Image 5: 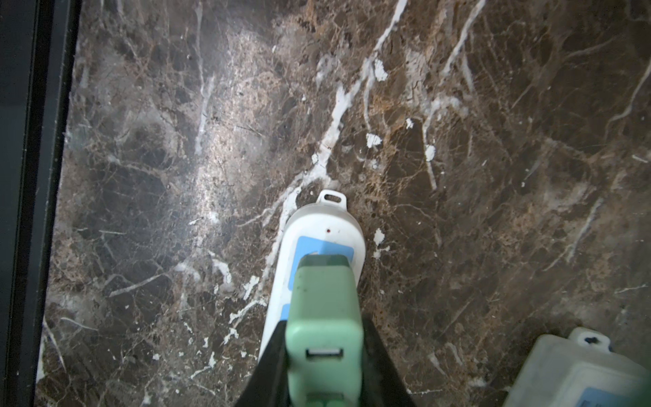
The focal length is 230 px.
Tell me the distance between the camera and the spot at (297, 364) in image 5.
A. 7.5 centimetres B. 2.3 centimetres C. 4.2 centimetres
A
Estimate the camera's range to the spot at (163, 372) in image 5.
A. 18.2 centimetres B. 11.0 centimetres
A
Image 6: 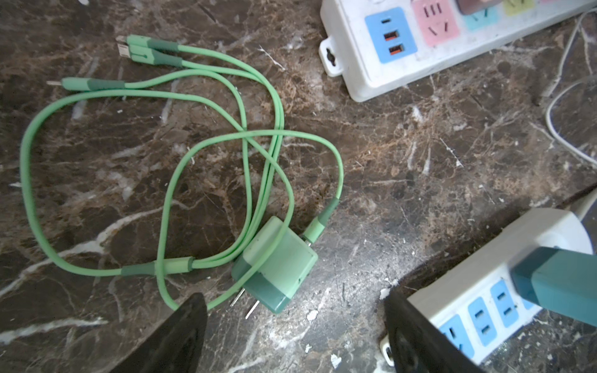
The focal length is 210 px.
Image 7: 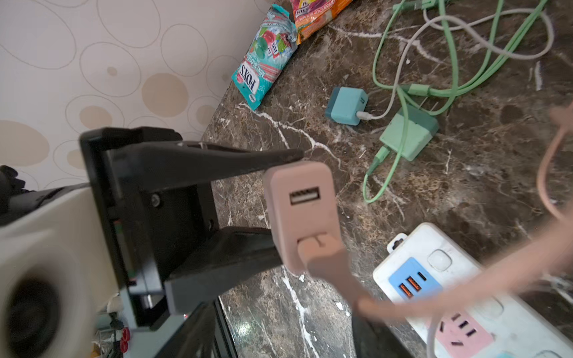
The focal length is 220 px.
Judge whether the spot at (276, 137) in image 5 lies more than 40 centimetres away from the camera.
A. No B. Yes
A
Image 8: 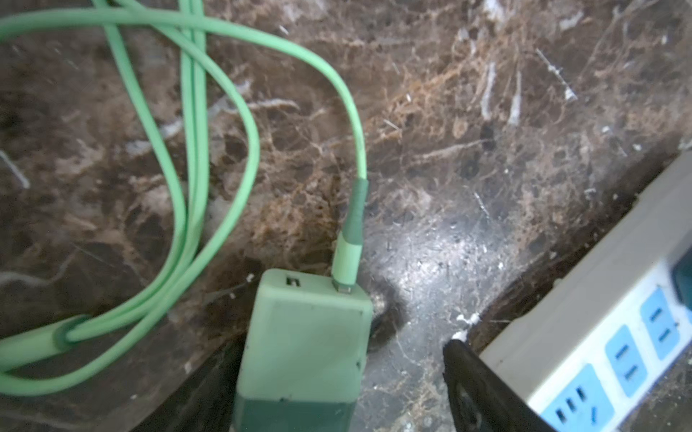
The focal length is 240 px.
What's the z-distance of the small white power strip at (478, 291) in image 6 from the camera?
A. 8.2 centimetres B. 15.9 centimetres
B
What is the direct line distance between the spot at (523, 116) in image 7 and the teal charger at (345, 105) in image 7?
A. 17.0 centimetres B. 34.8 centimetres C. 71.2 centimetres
A
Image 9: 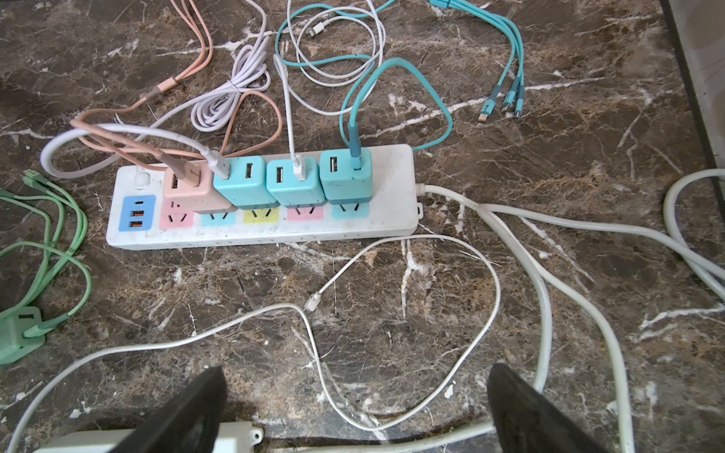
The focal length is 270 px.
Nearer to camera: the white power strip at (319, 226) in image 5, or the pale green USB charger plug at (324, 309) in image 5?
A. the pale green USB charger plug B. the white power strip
A
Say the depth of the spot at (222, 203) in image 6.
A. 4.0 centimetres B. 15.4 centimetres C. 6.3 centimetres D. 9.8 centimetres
B
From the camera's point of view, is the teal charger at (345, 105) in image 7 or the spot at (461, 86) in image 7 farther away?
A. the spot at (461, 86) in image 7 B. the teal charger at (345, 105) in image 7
B
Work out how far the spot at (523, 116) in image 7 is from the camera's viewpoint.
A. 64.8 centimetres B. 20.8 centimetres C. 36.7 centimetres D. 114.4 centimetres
B
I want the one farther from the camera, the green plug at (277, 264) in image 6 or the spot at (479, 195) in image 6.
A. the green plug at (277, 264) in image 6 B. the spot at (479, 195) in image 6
B
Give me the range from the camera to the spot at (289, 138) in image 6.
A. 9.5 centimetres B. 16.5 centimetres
B
